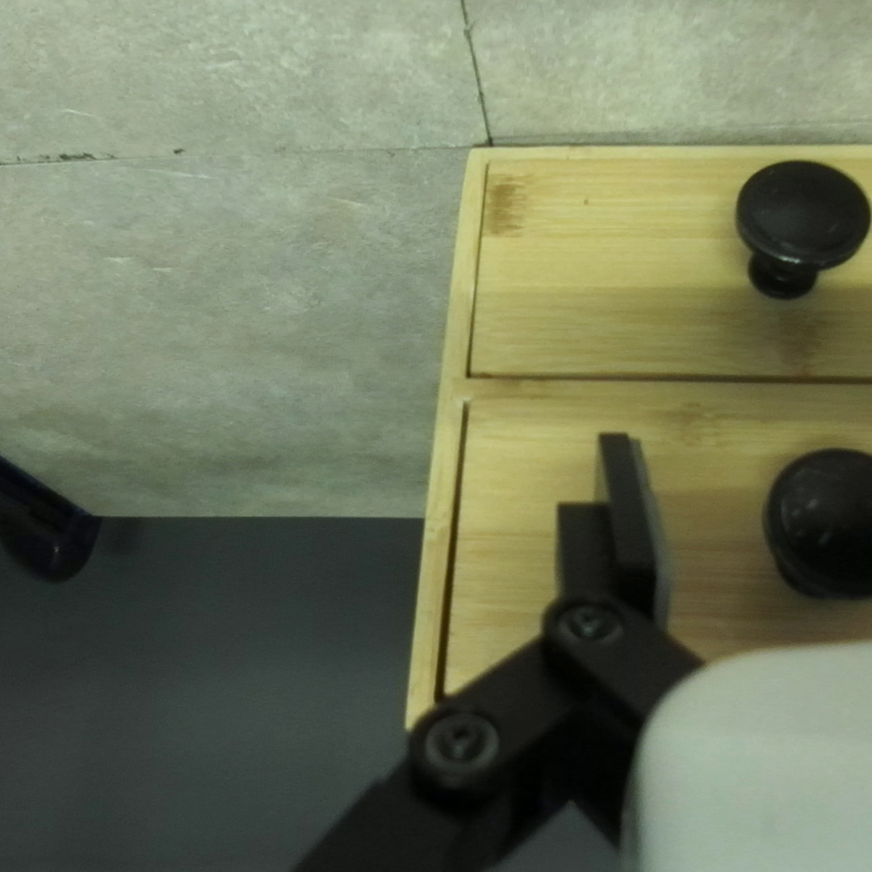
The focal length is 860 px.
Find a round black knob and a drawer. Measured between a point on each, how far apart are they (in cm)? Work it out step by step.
Round black knob: at (805, 210), depth: about 19.8 cm
Drawer: at (616, 298), depth: about 21.7 cm
Offset in the image plane: about 4.5 cm
Depth offset = 21.7 - 19.8 = 1.9 cm
Straight-line distance = sqrt(offset in the image plane^2 + depth offset^2) = sqrt(4.5^2 + 1.9^2) = 4.9 cm
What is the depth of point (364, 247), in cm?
29.6
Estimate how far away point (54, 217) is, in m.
0.29
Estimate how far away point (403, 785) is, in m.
0.09
